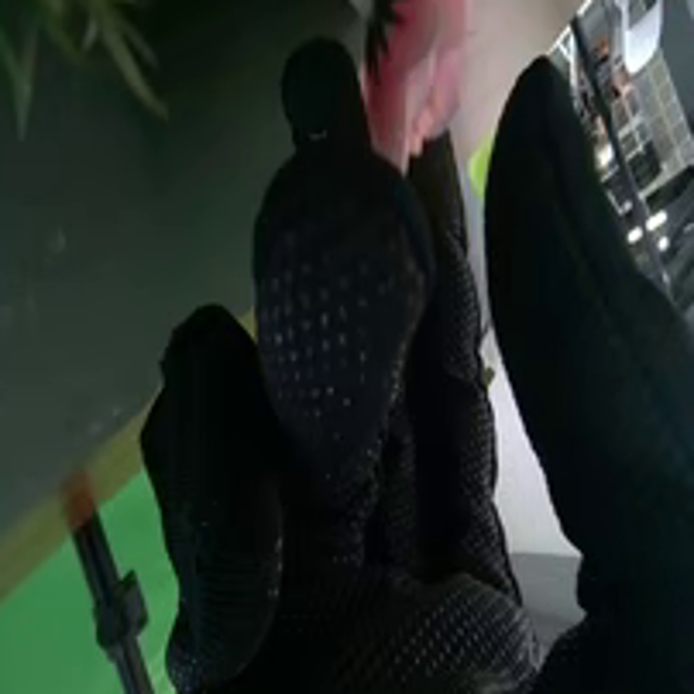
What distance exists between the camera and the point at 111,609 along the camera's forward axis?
322 mm

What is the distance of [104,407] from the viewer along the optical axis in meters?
0.20

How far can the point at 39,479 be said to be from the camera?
201 millimetres

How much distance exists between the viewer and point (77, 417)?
18.4 cm

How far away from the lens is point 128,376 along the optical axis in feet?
0.63

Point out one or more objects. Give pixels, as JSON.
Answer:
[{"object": "pink flower", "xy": [438, 63]}]

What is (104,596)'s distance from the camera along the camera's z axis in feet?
1.06
